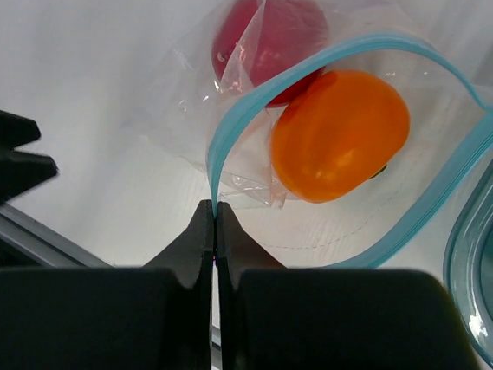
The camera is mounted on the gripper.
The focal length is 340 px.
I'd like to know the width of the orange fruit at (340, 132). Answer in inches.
Close to 3.2 in.
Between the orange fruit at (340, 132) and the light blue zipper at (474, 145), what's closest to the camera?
The orange fruit, I think.
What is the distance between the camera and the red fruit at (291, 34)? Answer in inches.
7.9 in, roughly.
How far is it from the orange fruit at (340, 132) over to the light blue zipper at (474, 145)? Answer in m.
Somewhere around 0.125 m.
